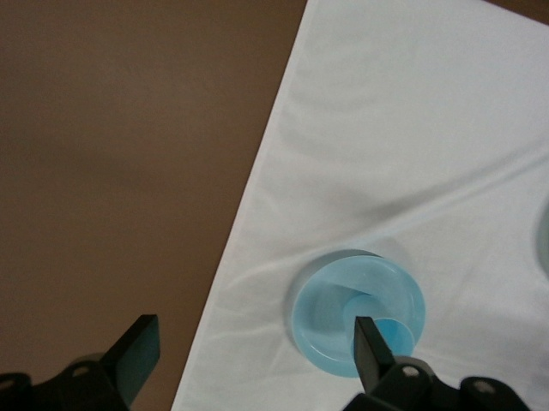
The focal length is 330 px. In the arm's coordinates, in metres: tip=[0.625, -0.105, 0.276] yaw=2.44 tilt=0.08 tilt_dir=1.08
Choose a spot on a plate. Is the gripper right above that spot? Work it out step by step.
Plate: at (326, 312)
Spot straight below the gripper: (265, 221)
Offset right in the image ≈ 0.081 m
Offset up in the image ≈ -0.133 m
Image right, in the arm's axes = (cos(yaw), sin(yaw)) = (cos(2.44), sin(2.44)) = (-0.764, 0.645)
Image up, in the arm's axes = (-sin(yaw), cos(yaw)) = (-0.645, -0.764)
Move = offset right × image right + offset up × image up = 0.081 × (-0.764, 0.645) + (-0.133) × (-0.645, -0.764) = (0.024, 0.154) m
Goal = tip + move = (0.625, -0.105) + (0.024, 0.154) = (0.649, 0.049) m
Distance to move = √(0.024² + 0.154²) = 0.156 m
Lined up (within 0.02 m)? 0.156 ≥ 0.02, so no
